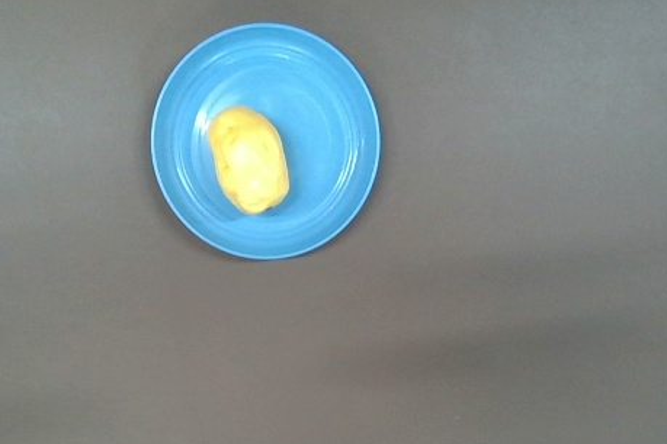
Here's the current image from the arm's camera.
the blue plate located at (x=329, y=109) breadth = 20.1 cm
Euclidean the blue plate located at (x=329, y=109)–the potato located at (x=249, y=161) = 9.6 cm
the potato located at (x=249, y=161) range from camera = 46.2 cm
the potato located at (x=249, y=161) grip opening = 5.9 cm
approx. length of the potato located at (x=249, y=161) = 9.0 cm
